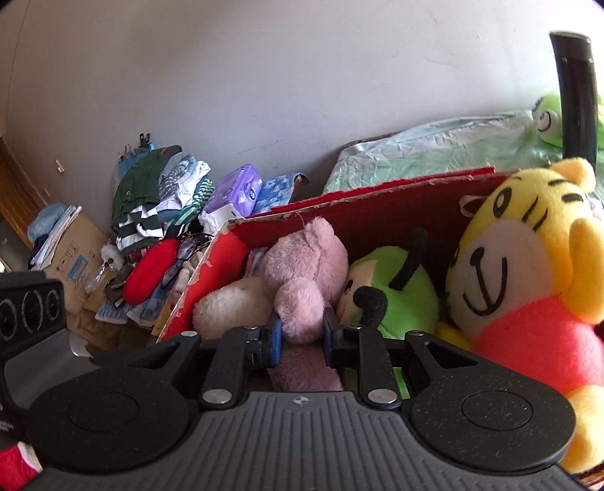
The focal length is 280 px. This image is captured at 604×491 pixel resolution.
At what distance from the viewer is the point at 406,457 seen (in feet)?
0.122

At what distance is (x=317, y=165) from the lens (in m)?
0.673

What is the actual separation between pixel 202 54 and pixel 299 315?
663 mm

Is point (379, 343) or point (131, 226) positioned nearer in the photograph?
point (379, 343)

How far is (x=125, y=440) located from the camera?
0.035 metres

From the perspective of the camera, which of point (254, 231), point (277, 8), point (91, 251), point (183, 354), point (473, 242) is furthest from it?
point (91, 251)

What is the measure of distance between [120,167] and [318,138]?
28.58 inches

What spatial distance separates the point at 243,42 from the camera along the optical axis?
48.2 cm

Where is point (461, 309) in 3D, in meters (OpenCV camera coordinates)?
(0.090, 0.037, 0.140)

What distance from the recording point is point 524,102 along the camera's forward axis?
1.236 ft

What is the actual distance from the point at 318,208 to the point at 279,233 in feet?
0.163

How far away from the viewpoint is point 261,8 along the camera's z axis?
413 millimetres

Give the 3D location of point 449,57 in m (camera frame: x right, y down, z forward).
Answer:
(0.274, -0.351, 0.386)

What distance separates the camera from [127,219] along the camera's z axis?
0.571 meters

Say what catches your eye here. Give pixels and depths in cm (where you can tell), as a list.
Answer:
- yellow tiger [521, 264]: 10.1 cm
- purple pack [234, 189]: 54.2 cm
- cream bunny [230, 306]: 18.4 cm
- pale green packet [434, 151]: 41.8 cm
- pink bear [306, 272]
- red cardboard box [378, 212]: 20.5 cm

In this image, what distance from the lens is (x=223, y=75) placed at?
55.6 cm

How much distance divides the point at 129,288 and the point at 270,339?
522 mm

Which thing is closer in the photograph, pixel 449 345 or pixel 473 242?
pixel 449 345
